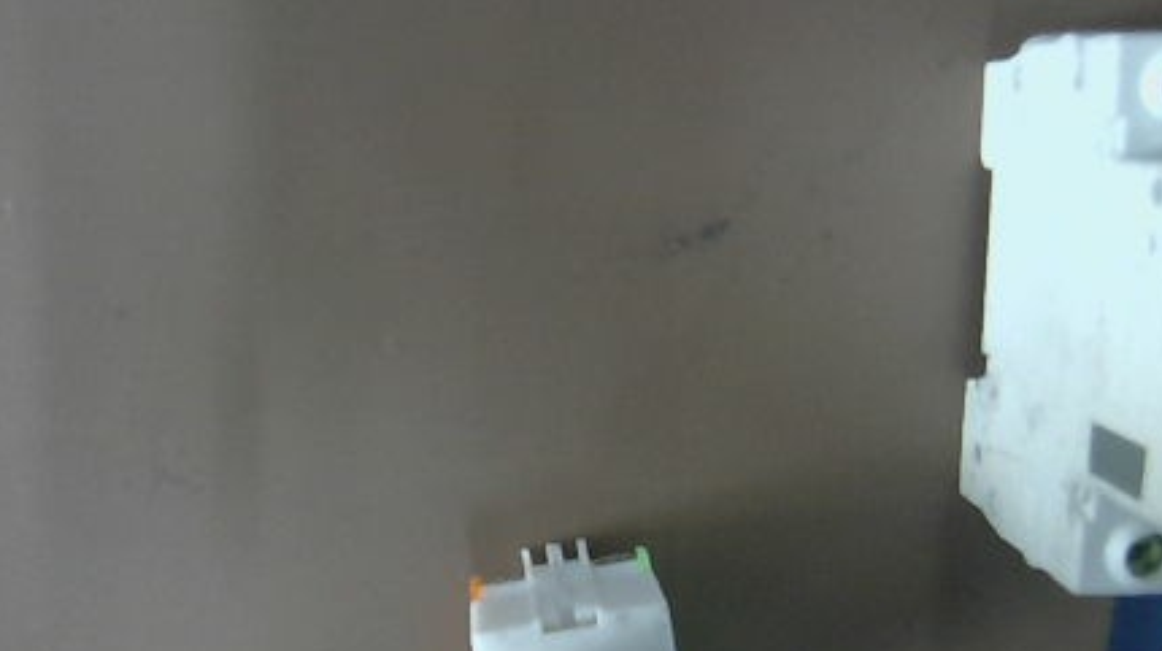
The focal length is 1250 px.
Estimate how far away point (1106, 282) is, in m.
0.170
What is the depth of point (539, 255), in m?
0.208
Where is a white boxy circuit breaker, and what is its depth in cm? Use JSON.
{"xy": [1136, 409], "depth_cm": 16.2}
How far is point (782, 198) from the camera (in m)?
0.207
